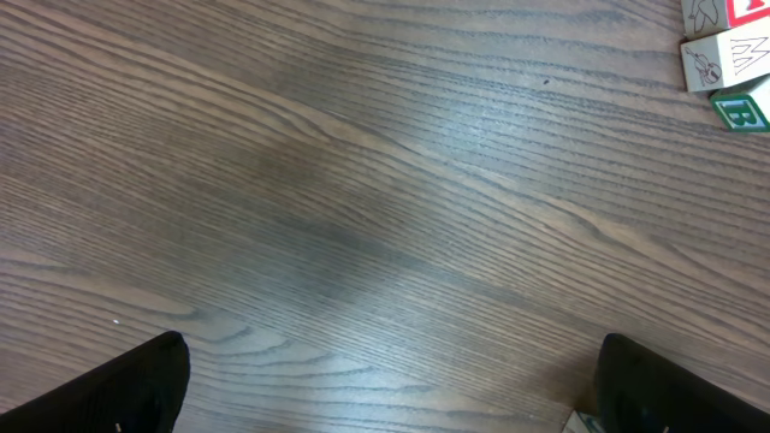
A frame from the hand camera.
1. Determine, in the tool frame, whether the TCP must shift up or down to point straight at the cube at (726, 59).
The gripper should go up.
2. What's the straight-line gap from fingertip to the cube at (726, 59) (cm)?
The cube at (726, 59) is 25.9 cm away.
